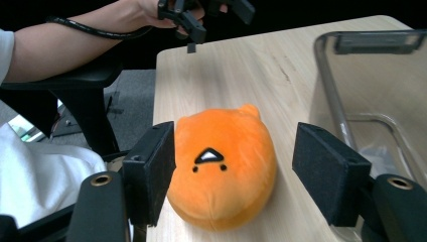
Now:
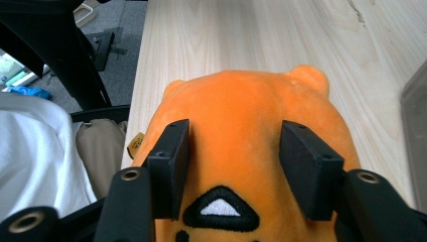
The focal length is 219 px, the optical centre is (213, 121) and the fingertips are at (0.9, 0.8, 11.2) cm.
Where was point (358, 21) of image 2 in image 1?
[286, 80]
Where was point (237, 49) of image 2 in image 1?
[215, 102]
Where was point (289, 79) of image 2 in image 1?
[239, 110]
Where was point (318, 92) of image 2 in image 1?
[254, 117]
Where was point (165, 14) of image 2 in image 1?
[168, 83]
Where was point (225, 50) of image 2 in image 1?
[208, 103]
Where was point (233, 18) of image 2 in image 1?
[211, 83]
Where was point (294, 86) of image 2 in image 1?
[241, 114]
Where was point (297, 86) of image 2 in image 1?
[243, 114]
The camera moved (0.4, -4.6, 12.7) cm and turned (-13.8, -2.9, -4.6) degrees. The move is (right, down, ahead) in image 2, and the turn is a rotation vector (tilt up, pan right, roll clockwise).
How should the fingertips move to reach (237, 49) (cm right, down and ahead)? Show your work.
In image 1: (215, 102)
Lens distortion: small
Corrected for the turn = (215, 102) rotated by (13.8, 2.9, 4.6) degrees = (230, 47)
Parallax in x = 230 - 237 = -7 px, too small to triangulate
Depth: about 24.9 cm
Right of the camera = (x - centre x) * depth / focal length = (237 - 213) * 24.9 / 219 = 2.7 cm
Down from the camera = (y - centre y) * depth / focal length = (49 - 121) * 24.9 / 219 = -8.2 cm
From the fingertips = (right, down, depth) - fingertips = (2.7, -8.2, 24.9) - (0.9, 0.8, 11.2) = (1.8, -9.0, 13.7) cm
Would closing now pinch that exact spot? no
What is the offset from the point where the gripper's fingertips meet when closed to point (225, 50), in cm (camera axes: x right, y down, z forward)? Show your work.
In image 1: (208, 103)
Lens distortion: small
Corrected for the turn = (208, 103) rotated by (13.8, 2.9, 4.6) degrees = (223, 48)
Parallax in x = 223 - 225 = -2 px, too small to triangulate
Depth: about 25.1 cm
Right of the camera = (x - centre x) * depth / focal length = (225 - 213) * 25.1 / 219 = 1.4 cm
Down from the camera = (y - centre y) * depth / focal length = (50 - 121) * 25.1 / 219 = -8.1 cm
From the fingertips = (right, down, depth) - fingertips = (1.4, -8.1, 25.1) - (0.9, 0.8, 11.2) = (0.5, -8.9, 13.9) cm
Would closing now pinch that exact spot? no
